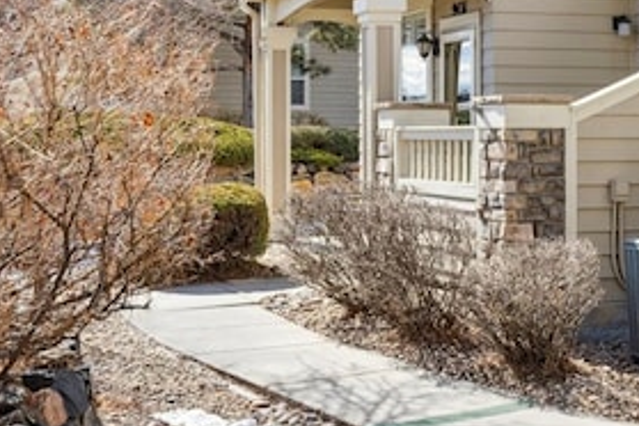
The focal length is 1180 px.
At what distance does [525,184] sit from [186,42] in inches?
107

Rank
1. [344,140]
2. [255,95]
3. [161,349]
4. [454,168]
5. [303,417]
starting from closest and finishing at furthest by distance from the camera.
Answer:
[303,417] < [161,349] < [454,168] < [255,95] < [344,140]

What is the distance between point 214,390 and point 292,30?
25.8ft

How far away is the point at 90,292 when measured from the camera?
17.1ft

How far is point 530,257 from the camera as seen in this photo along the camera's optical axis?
7.17m

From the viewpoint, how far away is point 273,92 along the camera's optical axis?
14569mm

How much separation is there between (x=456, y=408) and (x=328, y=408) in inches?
27.6

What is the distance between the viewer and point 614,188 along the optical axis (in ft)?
29.1

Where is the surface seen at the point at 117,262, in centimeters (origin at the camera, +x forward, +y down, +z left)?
(514, 21, 86)

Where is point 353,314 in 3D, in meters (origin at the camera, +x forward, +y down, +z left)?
(9.21, 0.78, -0.27)

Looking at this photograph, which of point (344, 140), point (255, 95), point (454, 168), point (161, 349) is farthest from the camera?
point (344, 140)

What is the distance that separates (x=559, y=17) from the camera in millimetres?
12110

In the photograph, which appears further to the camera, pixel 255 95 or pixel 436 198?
pixel 255 95

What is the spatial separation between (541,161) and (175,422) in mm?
3694

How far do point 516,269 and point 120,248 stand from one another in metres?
2.75

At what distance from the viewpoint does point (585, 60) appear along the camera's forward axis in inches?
481

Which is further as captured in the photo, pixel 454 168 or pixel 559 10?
pixel 559 10

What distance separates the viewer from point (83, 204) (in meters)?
5.02

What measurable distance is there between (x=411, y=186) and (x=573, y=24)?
294 centimetres

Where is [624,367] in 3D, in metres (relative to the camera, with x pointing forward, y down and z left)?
(7.48, 0.98, -1.94)

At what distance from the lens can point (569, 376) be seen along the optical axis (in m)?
7.15

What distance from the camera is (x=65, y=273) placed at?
4.92 metres
